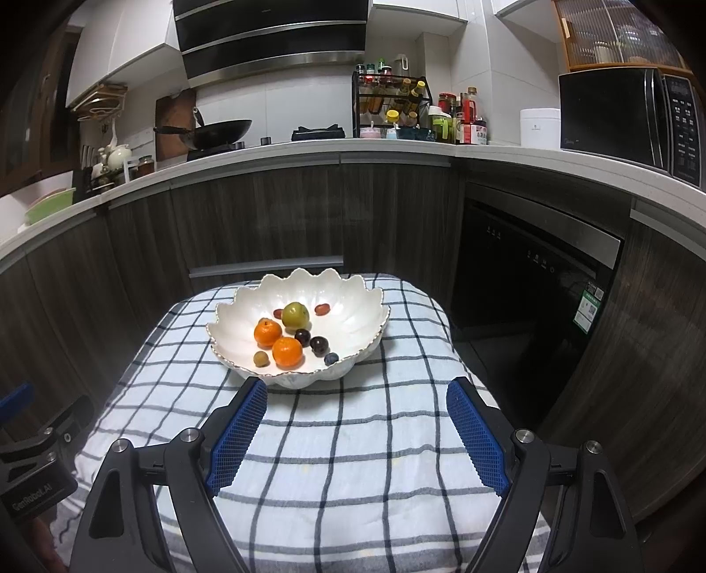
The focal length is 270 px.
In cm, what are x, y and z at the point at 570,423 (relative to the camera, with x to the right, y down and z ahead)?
(41.6, 23.3, 36.8)

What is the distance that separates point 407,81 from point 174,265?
1.182 meters

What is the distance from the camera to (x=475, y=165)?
678 mm

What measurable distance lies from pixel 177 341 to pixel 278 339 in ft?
0.708

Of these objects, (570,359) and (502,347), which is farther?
(502,347)

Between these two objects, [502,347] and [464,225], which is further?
[464,225]

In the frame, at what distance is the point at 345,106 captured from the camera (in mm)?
1076

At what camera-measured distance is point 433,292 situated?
101.2 cm

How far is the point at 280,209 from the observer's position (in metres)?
0.804

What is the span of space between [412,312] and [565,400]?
37.1 cm

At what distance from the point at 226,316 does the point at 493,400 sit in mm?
433

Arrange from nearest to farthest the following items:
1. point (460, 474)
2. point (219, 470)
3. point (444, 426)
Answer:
1. point (219, 470)
2. point (460, 474)
3. point (444, 426)

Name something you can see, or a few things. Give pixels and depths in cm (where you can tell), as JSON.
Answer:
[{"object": "black dishwasher", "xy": [529, 281], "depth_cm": 52.3}, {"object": "spice rack", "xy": [388, 100], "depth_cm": 96.4}, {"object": "microwave", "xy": [627, 119]}, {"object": "white scalloped bowl", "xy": [349, 308], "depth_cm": 48.7}, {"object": "blue-checked cloth", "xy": [353, 440], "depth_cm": 28.0}, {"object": "green-yellow fruit", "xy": [295, 315], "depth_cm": 43.6}]

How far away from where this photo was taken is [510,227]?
56.5cm

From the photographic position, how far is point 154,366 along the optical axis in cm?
36.6

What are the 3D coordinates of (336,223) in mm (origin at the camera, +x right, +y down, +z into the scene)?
(-67, -258, 847)

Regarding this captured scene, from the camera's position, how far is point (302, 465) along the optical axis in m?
0.251

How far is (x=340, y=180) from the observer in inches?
30.47
